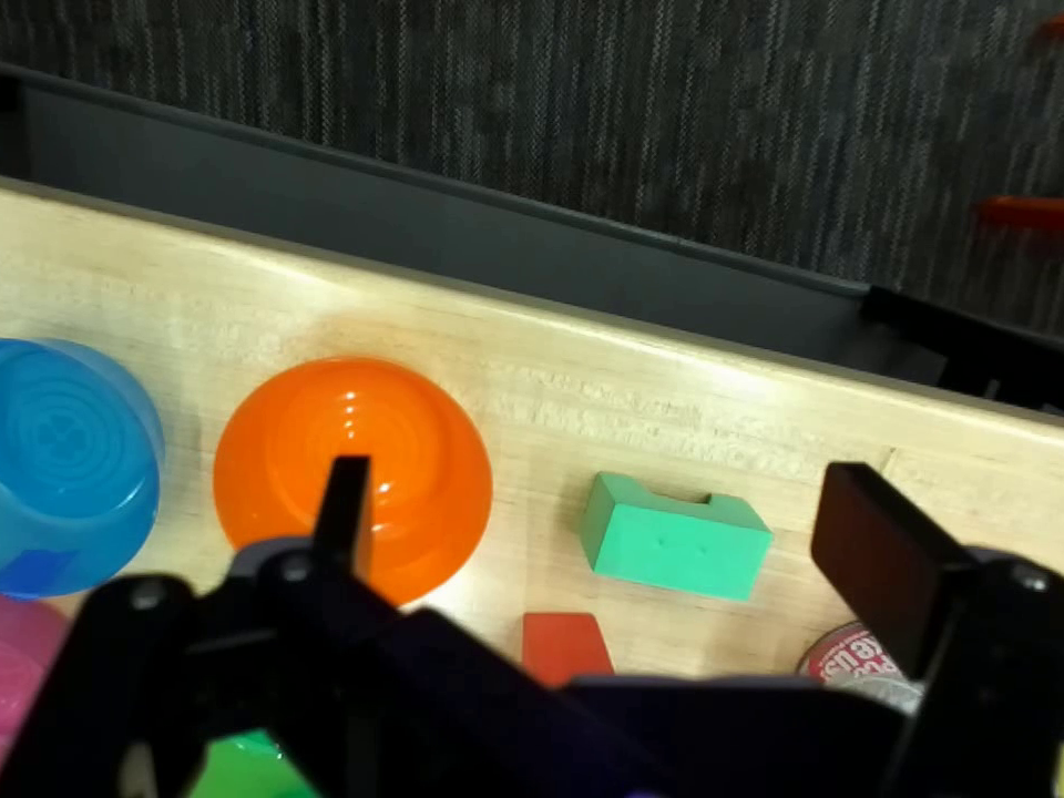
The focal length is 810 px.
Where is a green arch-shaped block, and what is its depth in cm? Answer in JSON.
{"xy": [681, 544], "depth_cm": 36.6}
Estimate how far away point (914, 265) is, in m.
1.394
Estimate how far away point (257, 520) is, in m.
0.381
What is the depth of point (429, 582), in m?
0.389
